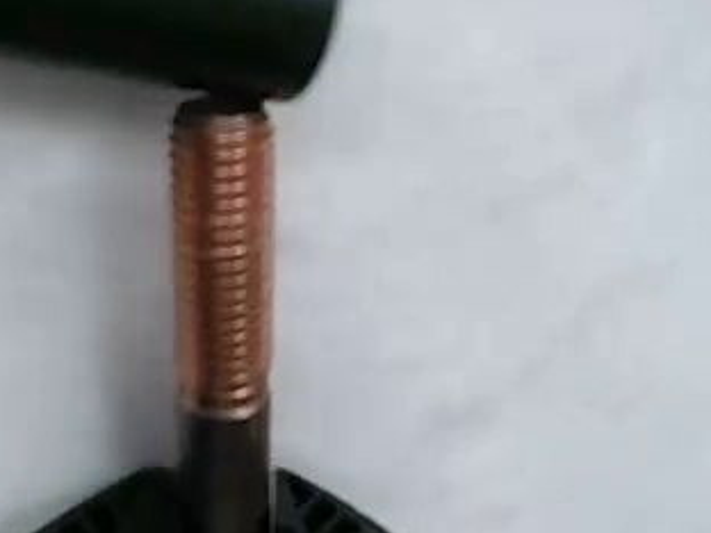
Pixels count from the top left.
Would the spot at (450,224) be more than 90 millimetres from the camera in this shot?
yes
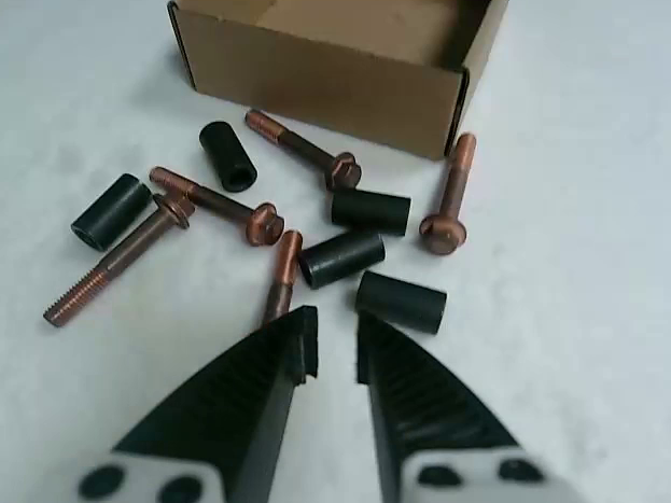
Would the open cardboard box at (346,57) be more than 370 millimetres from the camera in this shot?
no
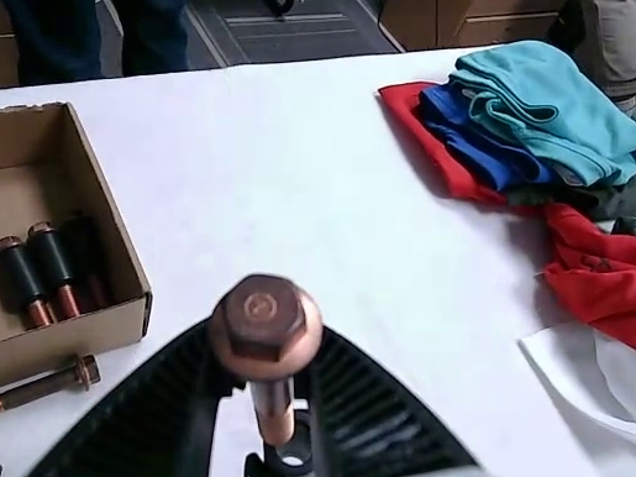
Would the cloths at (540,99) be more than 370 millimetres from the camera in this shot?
yes
